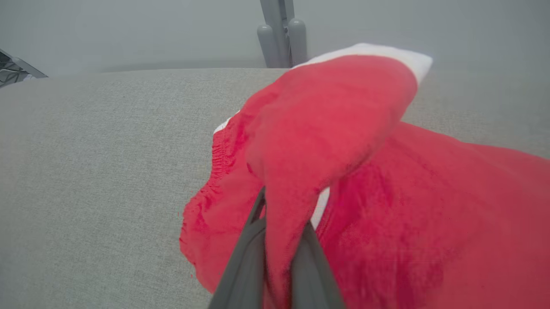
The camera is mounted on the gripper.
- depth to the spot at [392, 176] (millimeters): 185
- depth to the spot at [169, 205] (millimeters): 221
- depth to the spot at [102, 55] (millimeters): 629
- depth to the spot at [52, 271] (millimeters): 220
